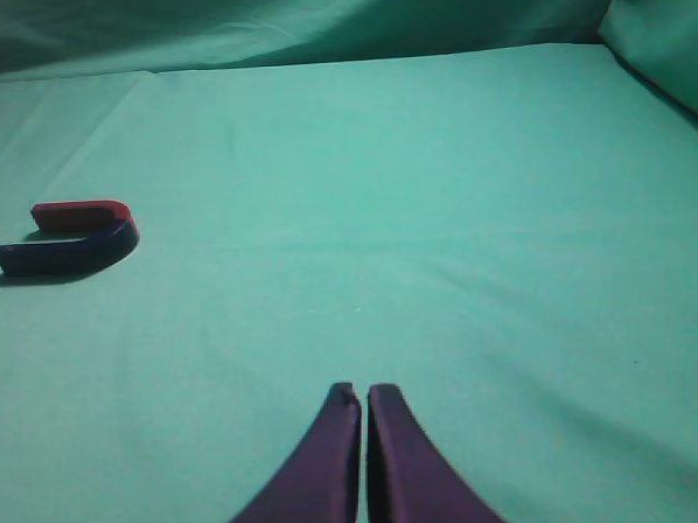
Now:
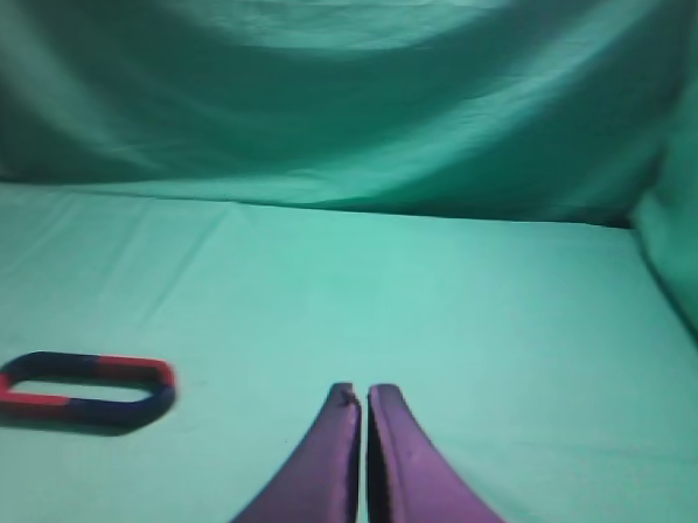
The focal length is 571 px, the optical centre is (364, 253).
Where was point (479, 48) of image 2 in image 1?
out of view
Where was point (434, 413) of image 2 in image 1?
[400, 227]
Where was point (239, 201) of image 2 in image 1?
[156, 71]
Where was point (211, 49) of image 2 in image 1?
out of view
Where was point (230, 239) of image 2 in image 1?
[147, 105]
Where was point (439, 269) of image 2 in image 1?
[392, 102]
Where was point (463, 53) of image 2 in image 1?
out of view
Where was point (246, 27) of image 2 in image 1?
out of view
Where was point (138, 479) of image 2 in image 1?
[37, 331]
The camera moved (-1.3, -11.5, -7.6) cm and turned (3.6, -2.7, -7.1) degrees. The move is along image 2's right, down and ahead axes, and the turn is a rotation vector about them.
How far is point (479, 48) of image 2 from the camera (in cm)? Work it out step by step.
Match in image 1: out of view, so can't triangulate
Estimated depth ≈ 59.3 cm
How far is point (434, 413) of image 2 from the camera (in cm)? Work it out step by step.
Match in image 1: (400, 227)
Lens distortion: small
With the camera's turn undone = (400, 227) rotated by (-3.6, 2.7, 7.1) degrees = (428, 269)
Disparity in y = 269 − 413 = -144 px
Pixels from centre = 269 − 253 = 16 px
Depth = (focal length × move down − pixels from centre × move ahead) ÷ disparity = (571 × (-11.5) − 16 × (-7.6)) ÷ (-144) = (-6566.5 − (-121.6)) ÷ (-144) = -6444.9 ÷ (-144) = 44.8 cm
